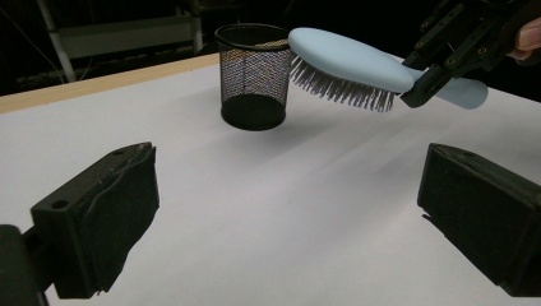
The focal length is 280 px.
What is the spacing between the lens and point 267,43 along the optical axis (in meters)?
0.332

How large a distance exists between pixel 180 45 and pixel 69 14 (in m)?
0.718

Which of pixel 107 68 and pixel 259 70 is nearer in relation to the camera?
pixel 259 70

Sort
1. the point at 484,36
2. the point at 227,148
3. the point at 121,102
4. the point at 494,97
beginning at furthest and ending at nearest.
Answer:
the point at 494,97 > the point at 121,102 > the point at 227,148 > the point at 484,36

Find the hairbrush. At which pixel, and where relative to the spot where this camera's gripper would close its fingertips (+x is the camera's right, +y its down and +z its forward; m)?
(347,64), offset (0.053, -0.079, 0.110)

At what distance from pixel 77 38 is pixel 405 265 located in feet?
5.604

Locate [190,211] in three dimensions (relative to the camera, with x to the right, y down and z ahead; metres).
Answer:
(-0.067, 0.049, 0.234)

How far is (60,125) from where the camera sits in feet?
1.023

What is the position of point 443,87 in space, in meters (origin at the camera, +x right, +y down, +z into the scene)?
(0.159, -0.060, 0.252)

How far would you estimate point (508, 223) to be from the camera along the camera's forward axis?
0.222 feet

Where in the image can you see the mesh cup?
[251, 77]

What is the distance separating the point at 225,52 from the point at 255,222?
0.174 meters

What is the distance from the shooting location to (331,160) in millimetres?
300

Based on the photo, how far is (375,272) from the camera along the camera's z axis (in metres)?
0.203

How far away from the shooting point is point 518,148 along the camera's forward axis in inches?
13.71

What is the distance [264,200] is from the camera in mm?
248

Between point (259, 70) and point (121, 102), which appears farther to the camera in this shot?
point (121, 102)

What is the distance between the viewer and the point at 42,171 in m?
0.255

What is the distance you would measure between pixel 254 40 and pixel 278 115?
9.5 centimetres
